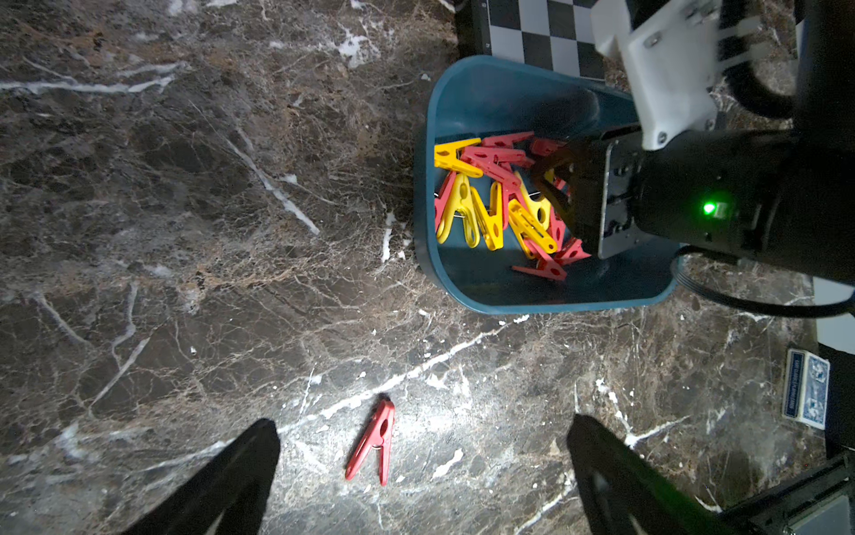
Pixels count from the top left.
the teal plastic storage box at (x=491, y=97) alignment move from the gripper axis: Right: 5.8 centimetres; up: 8.8 centimetres.
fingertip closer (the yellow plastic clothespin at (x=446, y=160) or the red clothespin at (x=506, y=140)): The yellow plastic clothespin.
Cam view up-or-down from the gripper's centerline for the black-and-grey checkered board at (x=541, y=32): Up.
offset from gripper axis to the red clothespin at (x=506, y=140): Right: 7.8 centimetres; up: 5.6 centimetres.
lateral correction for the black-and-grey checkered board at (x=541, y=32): Right: 11.0 centimetres.
